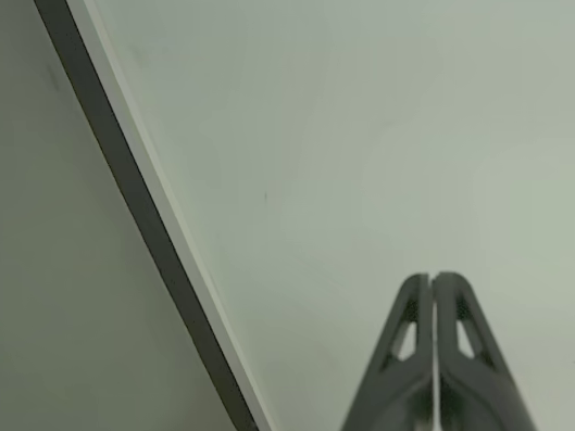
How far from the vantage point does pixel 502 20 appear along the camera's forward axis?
546 mm

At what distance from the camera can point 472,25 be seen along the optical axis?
0.56 meters

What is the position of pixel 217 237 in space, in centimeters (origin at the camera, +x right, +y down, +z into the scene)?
(-9.2, 3.1, 78.8)

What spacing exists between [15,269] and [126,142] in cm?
20.5

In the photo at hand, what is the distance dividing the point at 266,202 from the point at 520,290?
14.42 inches

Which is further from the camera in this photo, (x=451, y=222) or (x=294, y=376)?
(x=294, y=376)

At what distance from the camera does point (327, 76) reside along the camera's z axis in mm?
636

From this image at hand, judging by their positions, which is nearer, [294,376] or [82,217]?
[82,217]

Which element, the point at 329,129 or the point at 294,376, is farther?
the point at 294,376

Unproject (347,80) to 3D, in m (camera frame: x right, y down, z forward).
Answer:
(0.071, -0.158, 0.631)

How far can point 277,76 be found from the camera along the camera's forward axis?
0.66 meters

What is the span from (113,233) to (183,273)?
0.355 feet

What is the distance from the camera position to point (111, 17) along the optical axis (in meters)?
0.69

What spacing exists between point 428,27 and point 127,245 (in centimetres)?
49.1

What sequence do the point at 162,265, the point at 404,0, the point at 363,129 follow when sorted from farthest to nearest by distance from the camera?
1. the point at 162,265
2. the point at 363,129
3. the point at 404,0

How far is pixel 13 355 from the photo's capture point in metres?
0.61

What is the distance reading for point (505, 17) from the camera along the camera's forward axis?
0.54m

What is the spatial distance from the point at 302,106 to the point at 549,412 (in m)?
0.60

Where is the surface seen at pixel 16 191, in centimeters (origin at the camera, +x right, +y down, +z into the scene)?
(-28.1, -2.4, 64.7)

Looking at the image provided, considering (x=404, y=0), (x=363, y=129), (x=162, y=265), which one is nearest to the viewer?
(x=404, y=0)

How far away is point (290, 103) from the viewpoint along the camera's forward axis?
2.183ft

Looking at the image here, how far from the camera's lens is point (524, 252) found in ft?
2.15

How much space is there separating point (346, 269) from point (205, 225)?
0.665 ft
